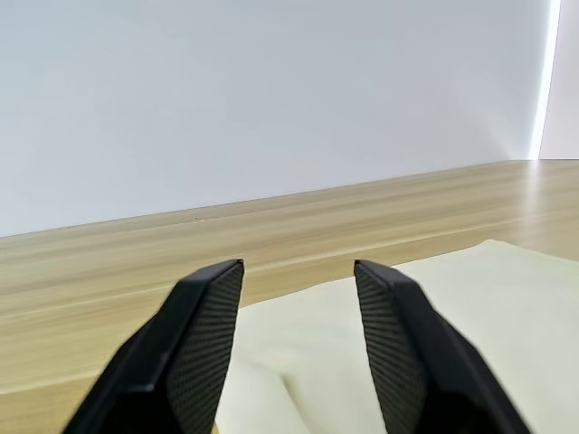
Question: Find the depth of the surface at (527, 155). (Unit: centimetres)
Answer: 71 centimetres.

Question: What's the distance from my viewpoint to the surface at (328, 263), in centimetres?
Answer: 31 centimetres.

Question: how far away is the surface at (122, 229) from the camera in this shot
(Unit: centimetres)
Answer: 49 centimetres.

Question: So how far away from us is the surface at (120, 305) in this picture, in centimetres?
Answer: 27 centimetres.

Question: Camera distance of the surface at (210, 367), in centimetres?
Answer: 7 centimetres.

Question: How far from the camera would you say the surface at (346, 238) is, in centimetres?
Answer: 36 centimetres.

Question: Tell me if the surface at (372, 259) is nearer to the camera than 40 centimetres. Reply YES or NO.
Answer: YES.

